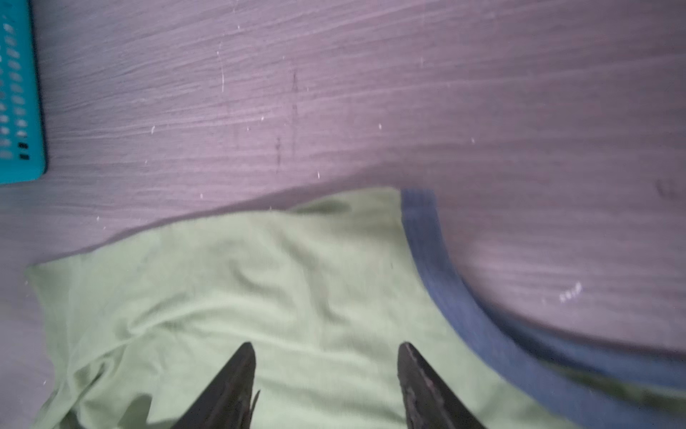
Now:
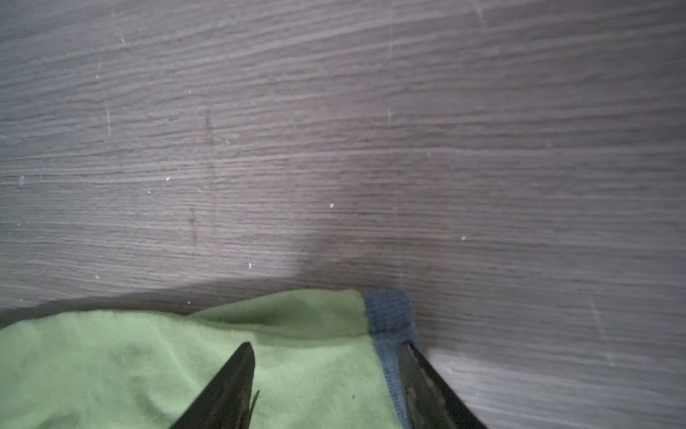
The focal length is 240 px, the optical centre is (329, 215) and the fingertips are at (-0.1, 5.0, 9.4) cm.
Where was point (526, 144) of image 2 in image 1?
[514, 73]
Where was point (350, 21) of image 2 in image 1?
[396, 4]
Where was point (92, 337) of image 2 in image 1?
[196, 238]
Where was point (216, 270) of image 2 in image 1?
[293, 181]
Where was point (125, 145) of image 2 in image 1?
[233, 98]
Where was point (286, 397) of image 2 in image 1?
[342, 267]
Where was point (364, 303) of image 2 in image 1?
[402, 192]
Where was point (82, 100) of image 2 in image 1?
[205, 69]
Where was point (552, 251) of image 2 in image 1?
[535, 144]
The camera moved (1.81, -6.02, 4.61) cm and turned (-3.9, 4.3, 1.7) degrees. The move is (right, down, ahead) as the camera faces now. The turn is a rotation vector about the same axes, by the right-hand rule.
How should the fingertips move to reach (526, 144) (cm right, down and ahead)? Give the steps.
Match in image 1: (514, 73)
Lens distortion: small, but non-square pixels can throw off triangulation
Depth ≈ 8.6 cm
Right of the camera = (x - centre x) · depth / focal length = (526 - 329) · 8.6 / 240 = 7.1 cm
Down from the camera = (y - centre y) · depth / focal length = (144 - 215) · 8.6 / 240 = -2.5 cm
Offset = (right, down, depth) - fingertips = (7.1, -2.5, 8.6) - (-0.1, 5.0, 9.4) = (7.2, -7.5, -0.8) cm
Would closing now pinch that exact spot? no
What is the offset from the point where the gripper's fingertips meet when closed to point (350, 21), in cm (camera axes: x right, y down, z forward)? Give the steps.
Match in image 1: (396, 4)
Lens distortion: small, but non-square pixels can throw off triangulation
Depth ≈ 9.5 cm
Right of the camera ≈ 0.8 cm
Down from the camera ≈ -7.2 cm
Offset = (right, down, depth) - fingertips = (0.8, -7.2, 9.5) - (-0.1, 5.0, 9.4) = (0.9, -12.2, 0.1) cm
Would closing now pinch that exact spot? no
